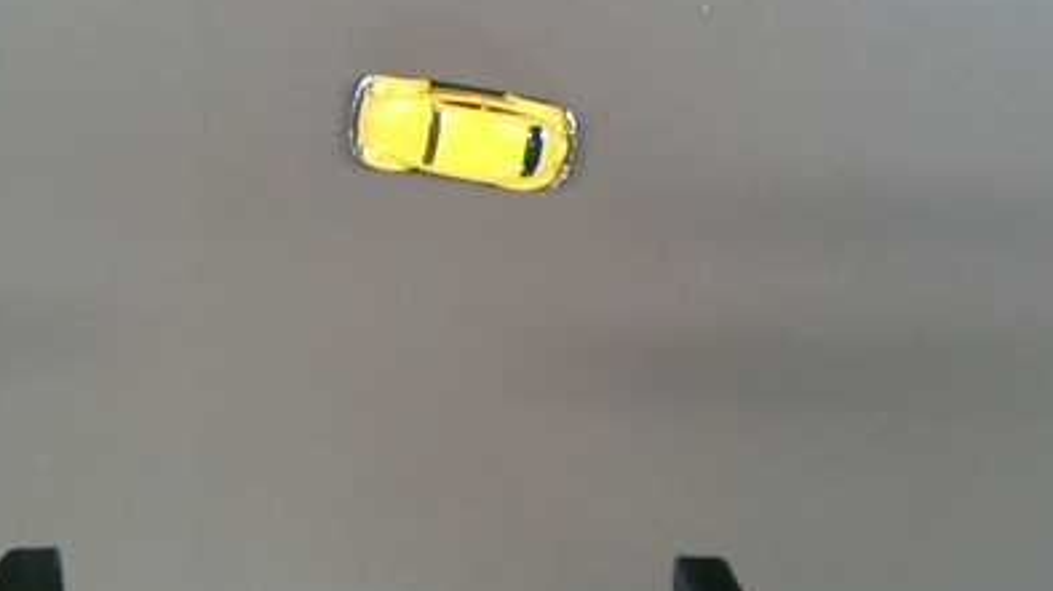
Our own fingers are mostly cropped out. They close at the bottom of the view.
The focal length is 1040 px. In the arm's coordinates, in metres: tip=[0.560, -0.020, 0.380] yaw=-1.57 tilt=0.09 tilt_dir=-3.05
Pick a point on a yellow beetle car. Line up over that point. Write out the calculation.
Yellow beetle car: at (412, 124)
Spot straight below the gripper: (409, 171)
Gap right in the image ≈ 0.002 m
Gap up in the image ≈ 0.025 m
Image right, in the arm's axes = (cos(yaw), sin(yaw)) = (cos(-1.57), sin(-1.57)) = (0.001, -1.000)
Image up, in the arm's axes = (-sin(yaw), cos(yaw)) = (1.000, 0.001)
Move = gap right × image right + gap up × image up = 0.002 × (0.001, -1.000) + 0.025 × (1.000, 0.001) = (0.025, -0.002) m
Target = tip + move = (0.560, -0.020) + (0.025, -0.002) = (0.585, -0.022) m
Distance to move = √(0.025² + (-0.002)²) = 0.025 m
Lined up already (within 0.02 m)? 0.025 ≥ 0.02, so no
